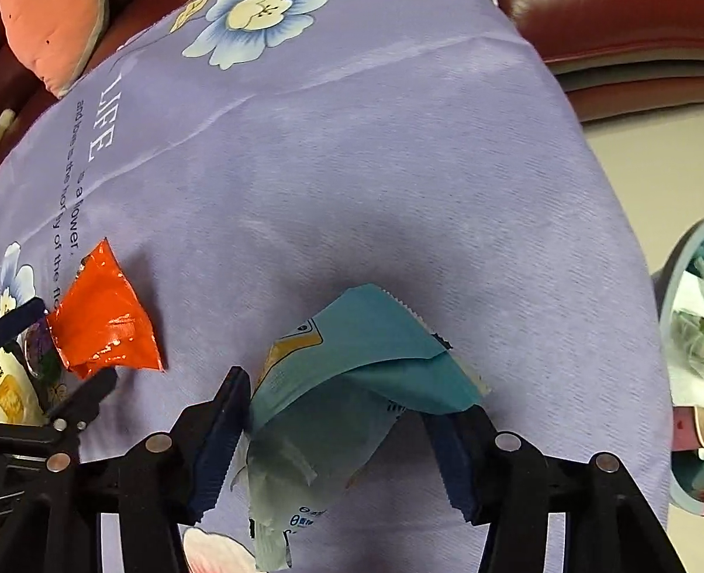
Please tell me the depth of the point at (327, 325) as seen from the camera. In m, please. Roughly 0.107 metres.
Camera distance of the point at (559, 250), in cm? Roughly 13.9 centimetres from the viewpoint.
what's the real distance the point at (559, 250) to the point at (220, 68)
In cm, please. Looks like 25.2 centimetres.
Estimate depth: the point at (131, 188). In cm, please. Roughly 22.6 centimetres.
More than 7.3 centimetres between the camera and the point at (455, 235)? Yes
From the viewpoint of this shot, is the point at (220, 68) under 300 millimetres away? Yes
